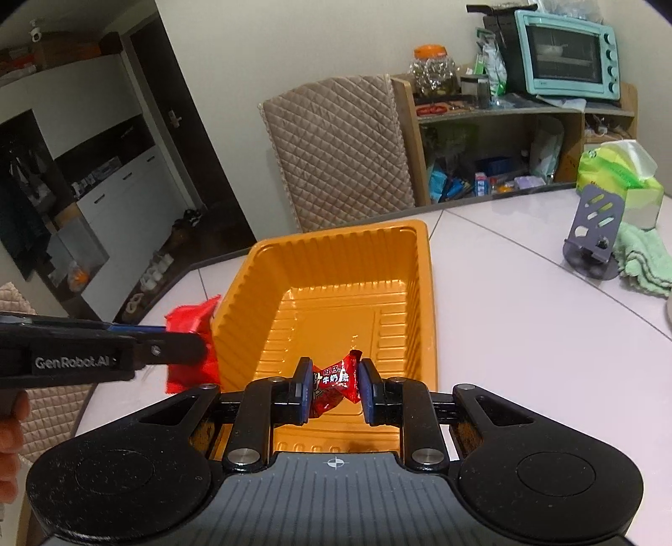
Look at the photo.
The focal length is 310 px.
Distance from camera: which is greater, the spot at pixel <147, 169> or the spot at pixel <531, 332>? It's the spot at pixel <147, 169>.
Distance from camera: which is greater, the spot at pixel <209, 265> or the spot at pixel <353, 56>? It's the spot at pixel <353, 56>.
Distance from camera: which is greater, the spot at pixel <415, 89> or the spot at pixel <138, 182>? It's the spot at pixel <138, 182>.
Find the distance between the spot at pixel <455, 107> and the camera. About 748 millimeters.
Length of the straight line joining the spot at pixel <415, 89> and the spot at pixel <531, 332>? I get 950 millimeters.
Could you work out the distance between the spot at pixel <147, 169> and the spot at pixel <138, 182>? Estimated: 200 millimeters.
